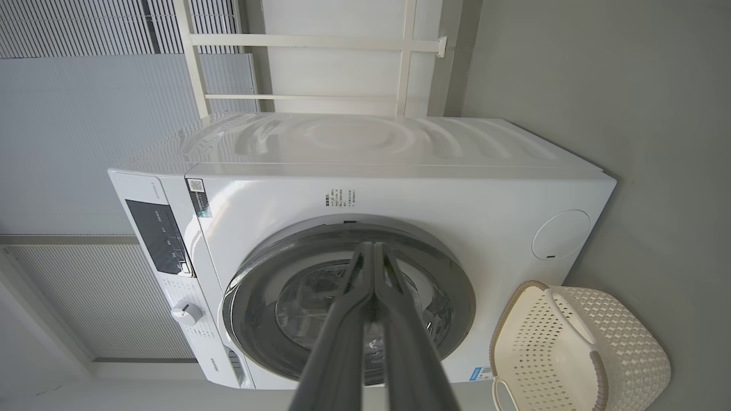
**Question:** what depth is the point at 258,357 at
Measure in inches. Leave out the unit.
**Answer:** 21.0

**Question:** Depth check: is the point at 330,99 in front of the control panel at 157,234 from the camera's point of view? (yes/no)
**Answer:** No

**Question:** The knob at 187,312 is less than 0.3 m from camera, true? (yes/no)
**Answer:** No

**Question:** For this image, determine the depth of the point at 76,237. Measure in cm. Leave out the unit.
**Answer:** 132.1

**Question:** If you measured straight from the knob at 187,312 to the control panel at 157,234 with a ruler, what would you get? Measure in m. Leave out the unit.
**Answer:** 0.169

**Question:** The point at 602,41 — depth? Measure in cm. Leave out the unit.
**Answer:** 47.2

